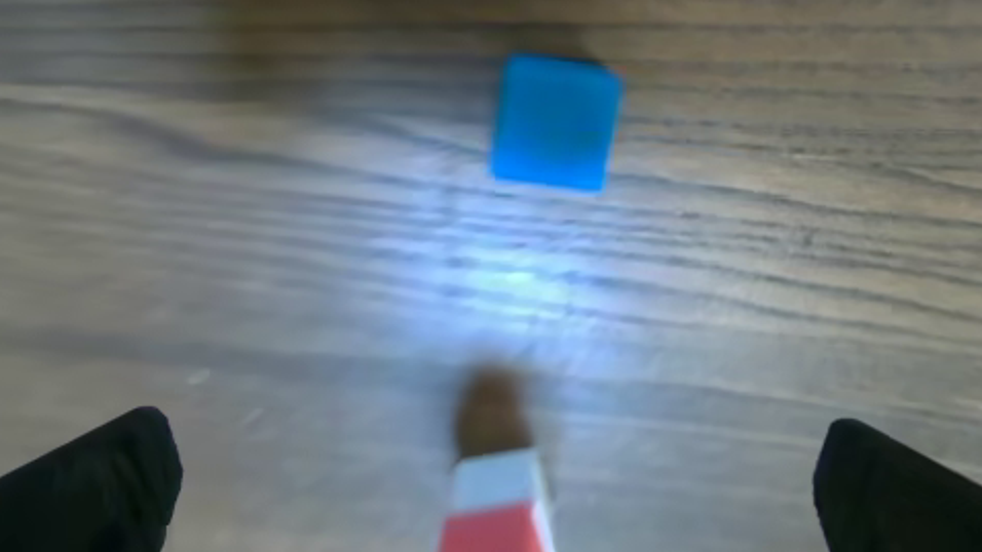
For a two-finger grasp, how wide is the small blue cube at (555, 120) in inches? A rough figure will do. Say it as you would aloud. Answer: One inch.
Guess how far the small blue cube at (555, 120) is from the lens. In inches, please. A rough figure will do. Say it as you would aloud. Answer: Six inches.
